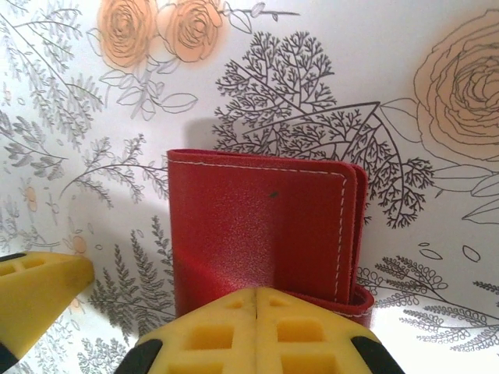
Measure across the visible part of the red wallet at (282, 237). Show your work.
Actual span ~ 6.9 cm
Edges: (171, 231), (359, 242)
Apparent span = sqrt((359 - 171)**2 + (242 - 231)**2) = 188 px
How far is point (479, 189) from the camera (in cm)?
8.5
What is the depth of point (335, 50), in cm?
9.8
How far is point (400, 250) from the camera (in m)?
0.098
